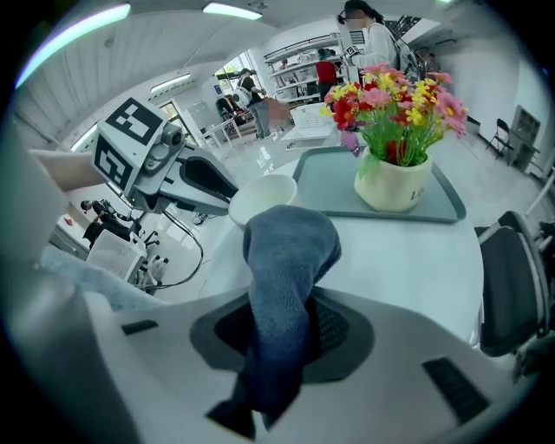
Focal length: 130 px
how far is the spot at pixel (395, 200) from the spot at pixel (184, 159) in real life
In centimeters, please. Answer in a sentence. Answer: The spot at pixel (184, 159) and the spot at pixel (395, 200) sit about 28 centimeters from each other.
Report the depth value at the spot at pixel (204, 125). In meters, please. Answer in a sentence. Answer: Relative to the camera, the spot at pixel (204, 125) sits at a depth of 3.39 meters.
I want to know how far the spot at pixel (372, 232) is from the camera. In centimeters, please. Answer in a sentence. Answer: Measured from the camera, the spot at pixel (372, 232) is 16 centimeters away.
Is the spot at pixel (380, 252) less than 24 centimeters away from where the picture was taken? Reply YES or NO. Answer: YES
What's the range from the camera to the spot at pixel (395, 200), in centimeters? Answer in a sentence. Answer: From the lens, the spot at pixel (395, 200) is about 14 centimeters away.
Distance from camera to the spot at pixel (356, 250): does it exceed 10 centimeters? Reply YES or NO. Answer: YES
